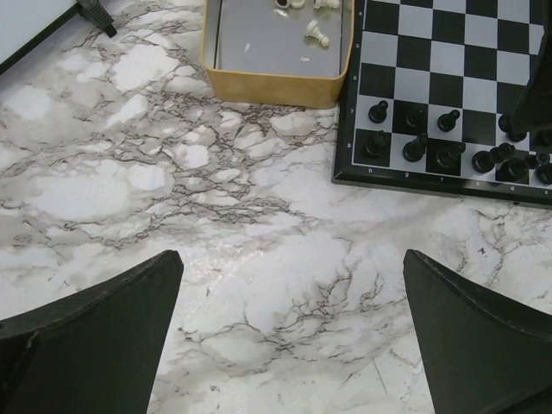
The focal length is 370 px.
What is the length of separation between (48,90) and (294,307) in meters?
0.287

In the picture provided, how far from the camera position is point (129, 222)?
0.325 meters

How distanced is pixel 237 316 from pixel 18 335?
0.248m

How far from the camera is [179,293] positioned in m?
0.314

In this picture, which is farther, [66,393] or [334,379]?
[334,379]

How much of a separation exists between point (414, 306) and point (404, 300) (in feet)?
0.632

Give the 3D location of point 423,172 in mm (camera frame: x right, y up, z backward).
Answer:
(127, 29, -311)

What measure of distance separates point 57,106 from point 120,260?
0.148 metres

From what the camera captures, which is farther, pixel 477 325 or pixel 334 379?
pixel 334 379

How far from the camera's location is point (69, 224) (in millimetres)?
325

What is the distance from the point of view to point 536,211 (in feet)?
1.051

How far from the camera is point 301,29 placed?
0.351 metres

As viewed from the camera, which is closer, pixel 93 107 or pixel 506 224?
pixel 506 224

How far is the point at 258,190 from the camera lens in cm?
32.8

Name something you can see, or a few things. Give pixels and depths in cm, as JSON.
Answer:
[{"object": "gold tin", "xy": [277, 86], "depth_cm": 30.9}]

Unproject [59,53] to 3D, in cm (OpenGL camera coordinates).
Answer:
(-19.3, 13.7, -35.3)

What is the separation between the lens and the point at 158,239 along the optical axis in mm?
322

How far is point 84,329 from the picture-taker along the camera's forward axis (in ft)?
0.287
